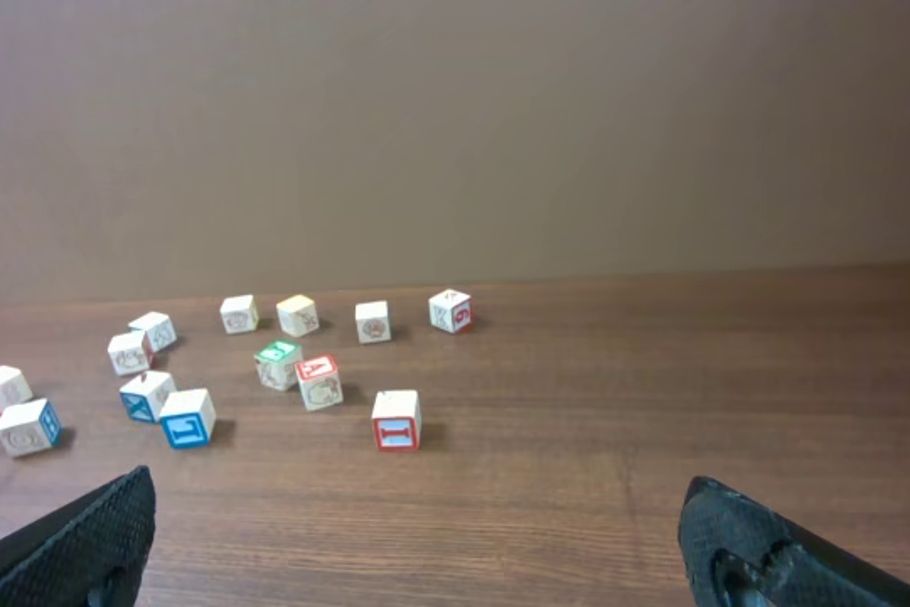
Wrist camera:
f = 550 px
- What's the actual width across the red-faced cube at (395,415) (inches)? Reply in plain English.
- Looks like 1.3 in.
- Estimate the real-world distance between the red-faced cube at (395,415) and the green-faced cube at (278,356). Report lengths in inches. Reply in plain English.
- My estimate is 5.4 in.
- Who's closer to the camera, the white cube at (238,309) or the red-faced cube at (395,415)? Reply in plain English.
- It looks like the red-faced cube is nearer.
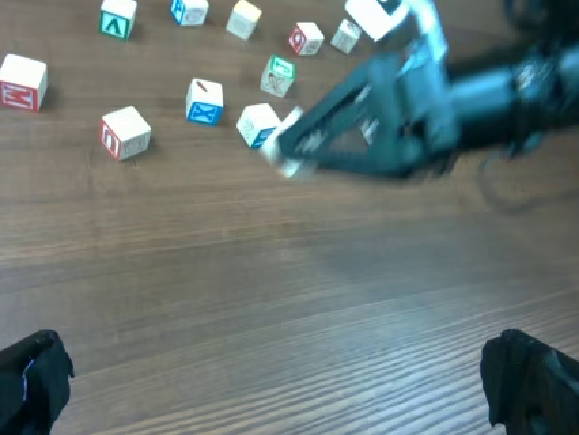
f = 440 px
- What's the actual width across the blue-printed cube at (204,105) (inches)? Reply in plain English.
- Looks like 1.3 in.
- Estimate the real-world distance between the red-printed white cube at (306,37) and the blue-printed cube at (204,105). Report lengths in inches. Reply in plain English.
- My estimate is 7.9 in.
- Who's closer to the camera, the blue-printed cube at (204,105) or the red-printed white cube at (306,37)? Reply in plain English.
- It looks like the blue-printed cube is nearer.
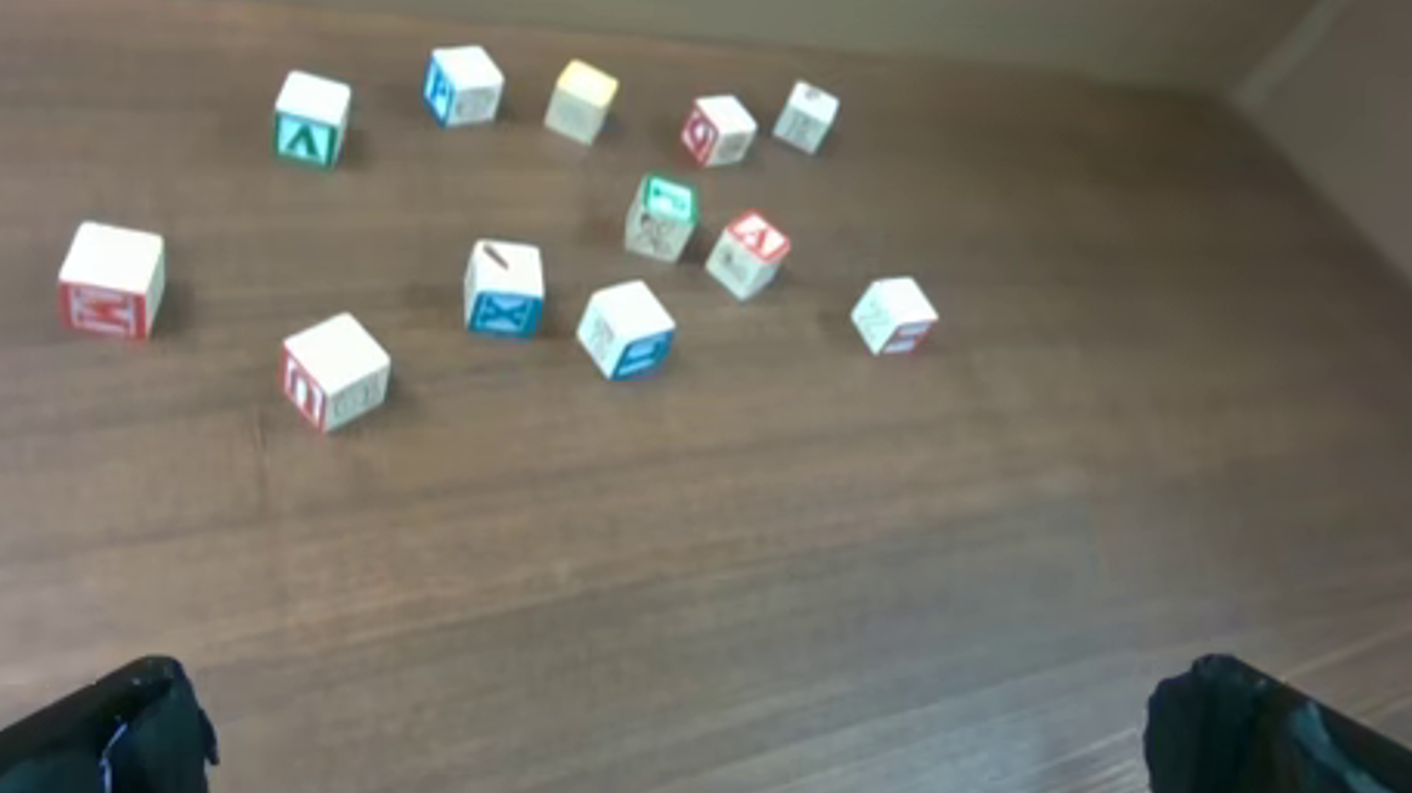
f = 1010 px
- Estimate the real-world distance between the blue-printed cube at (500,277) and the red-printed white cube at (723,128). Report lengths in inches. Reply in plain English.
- My estimate is 7.8 in.
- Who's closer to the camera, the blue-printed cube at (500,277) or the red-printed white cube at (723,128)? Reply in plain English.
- It looks like the blue-printed cube is nearer.
